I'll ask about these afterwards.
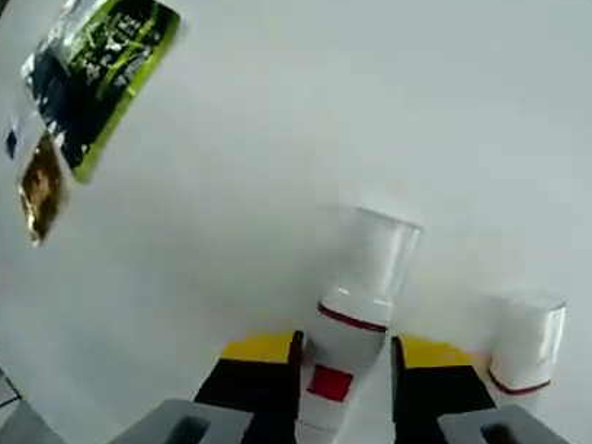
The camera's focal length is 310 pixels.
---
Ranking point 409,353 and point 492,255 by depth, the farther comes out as point 492,255.
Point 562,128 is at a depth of 108 mm.
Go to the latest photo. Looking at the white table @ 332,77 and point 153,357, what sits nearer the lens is the white table @ 332,77.
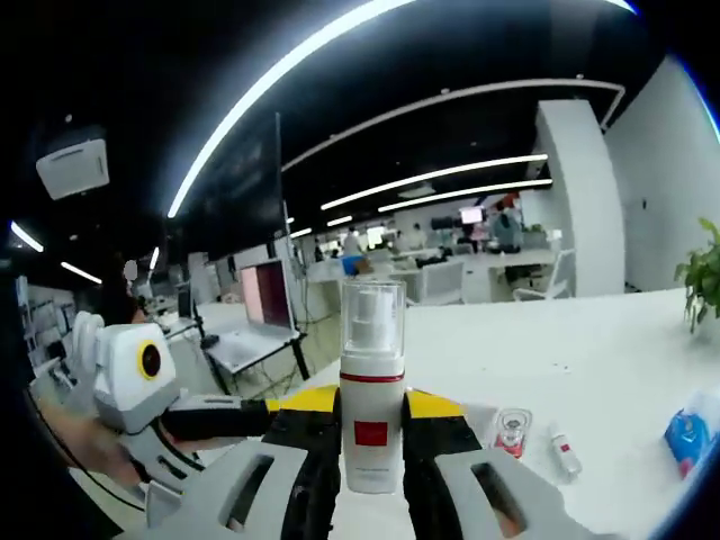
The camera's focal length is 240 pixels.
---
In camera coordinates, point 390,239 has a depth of 5444 mm.
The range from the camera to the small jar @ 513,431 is 180 mm.
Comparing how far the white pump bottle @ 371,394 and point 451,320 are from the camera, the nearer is the white pump bottle @ 371,394.
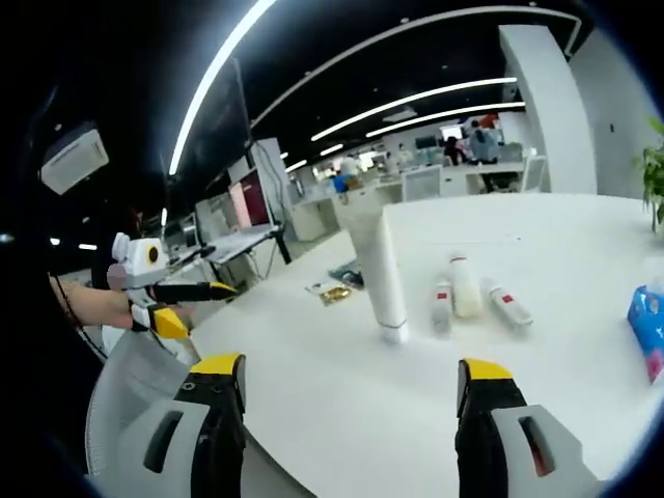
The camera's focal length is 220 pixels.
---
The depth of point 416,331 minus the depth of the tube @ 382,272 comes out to 49 mm.
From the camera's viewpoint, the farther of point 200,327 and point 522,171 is point 522,171.
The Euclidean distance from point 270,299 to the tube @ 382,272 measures 392 mm.
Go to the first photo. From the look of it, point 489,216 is 121 mm from the camera.
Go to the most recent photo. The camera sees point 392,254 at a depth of 240 mm.
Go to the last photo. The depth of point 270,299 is 544 mm.
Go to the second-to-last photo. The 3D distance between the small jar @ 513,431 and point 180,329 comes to 1494 mm.
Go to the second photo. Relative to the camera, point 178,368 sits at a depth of 1162 mm.
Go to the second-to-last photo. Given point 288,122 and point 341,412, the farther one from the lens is point 288,122.
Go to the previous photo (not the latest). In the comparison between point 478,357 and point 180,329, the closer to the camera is point 478,357.
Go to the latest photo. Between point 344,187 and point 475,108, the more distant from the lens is point 475,108.
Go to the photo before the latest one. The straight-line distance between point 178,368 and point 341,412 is 1824 mm.
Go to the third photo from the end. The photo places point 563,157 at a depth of 109 mm.
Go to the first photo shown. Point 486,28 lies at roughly 111 mm from the camera.
